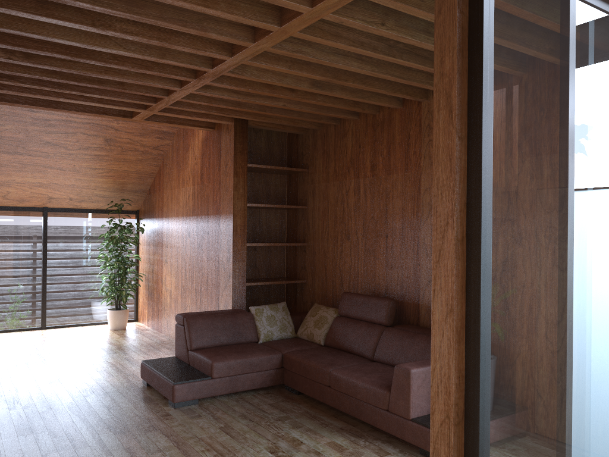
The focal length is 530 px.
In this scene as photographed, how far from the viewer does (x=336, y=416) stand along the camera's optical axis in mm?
3633

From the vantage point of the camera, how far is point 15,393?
13.4ft

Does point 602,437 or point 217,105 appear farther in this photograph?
point 217,105

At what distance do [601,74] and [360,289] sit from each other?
3.43m

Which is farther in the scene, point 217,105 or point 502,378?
point 217,105

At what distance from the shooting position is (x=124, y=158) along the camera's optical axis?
635 centimetres

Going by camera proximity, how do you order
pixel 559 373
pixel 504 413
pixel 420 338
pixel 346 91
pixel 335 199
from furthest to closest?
pixel 335 199 → pixel 346 91 → pixel 420 338 → pixel 504 413 → pixel 559 373

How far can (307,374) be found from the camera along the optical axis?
3.95m

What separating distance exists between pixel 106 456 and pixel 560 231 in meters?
2.68

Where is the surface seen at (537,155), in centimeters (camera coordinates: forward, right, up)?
(157, 67, 23)

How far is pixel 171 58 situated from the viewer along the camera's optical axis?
3.20m

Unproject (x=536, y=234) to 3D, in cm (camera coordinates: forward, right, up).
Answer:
(157, 67, -1)

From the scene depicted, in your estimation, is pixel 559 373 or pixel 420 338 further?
pixel 420 338

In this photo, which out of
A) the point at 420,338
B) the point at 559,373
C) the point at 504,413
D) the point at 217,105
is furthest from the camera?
the point at 217,105

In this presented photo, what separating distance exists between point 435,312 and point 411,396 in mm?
1477

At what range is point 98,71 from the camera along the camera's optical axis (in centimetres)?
349

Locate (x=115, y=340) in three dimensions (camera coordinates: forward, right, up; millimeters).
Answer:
(6084, -2278, -1258)

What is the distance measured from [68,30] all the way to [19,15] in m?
0.34

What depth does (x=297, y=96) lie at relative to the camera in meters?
4.04

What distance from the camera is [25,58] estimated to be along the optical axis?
325 centimetres

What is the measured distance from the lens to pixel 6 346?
5.74m

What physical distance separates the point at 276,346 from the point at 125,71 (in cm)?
242

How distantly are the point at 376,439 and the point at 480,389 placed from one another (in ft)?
5.66
